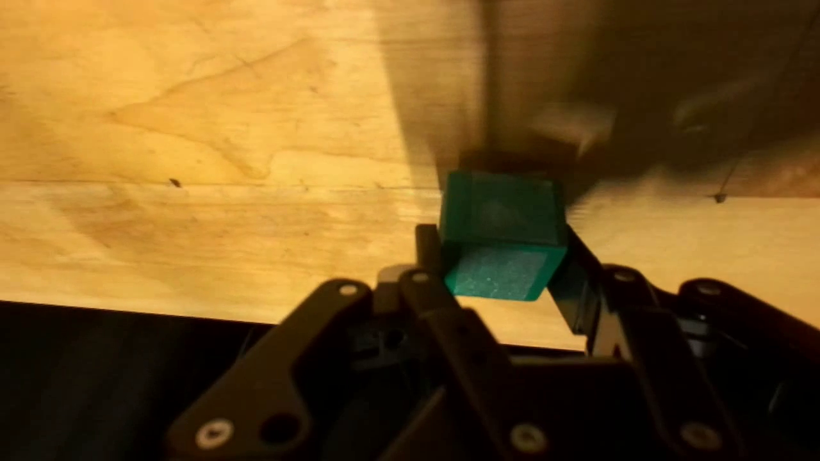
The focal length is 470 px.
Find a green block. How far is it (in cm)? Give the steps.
Pixel: (503, 207)
Edges: (438, 230), (566, 242)
Size in the image = √((566 − 438)² + (242 − 230)²) = 129 px
Real size ≈ 3.9 cm
Depth = focal length × real size ÷ size in the image = 470 × 3.9 ÷ 129 = 14.2 cm
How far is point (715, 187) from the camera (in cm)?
16.7
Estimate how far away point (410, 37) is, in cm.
13.9
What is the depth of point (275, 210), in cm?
22.0
